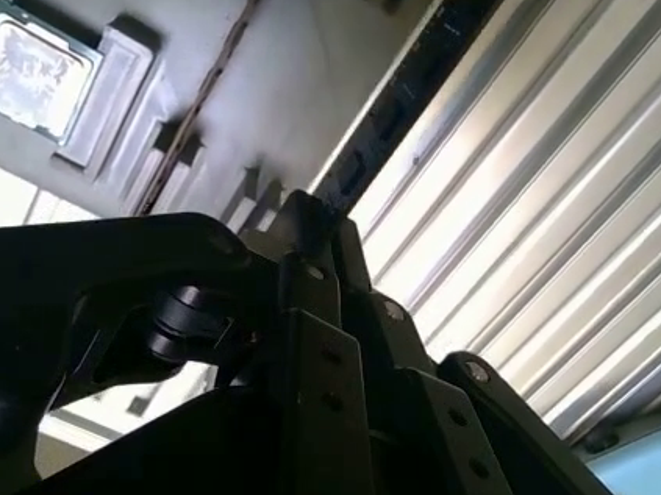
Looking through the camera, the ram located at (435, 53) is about 5.3 inches away.
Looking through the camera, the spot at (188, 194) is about 9.3 inches away.
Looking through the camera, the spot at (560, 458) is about 3.9 inches away.
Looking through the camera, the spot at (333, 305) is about 4.3 inches away.
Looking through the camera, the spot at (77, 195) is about 9.2 inches away.
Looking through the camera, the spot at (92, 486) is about 2.5 inches away.
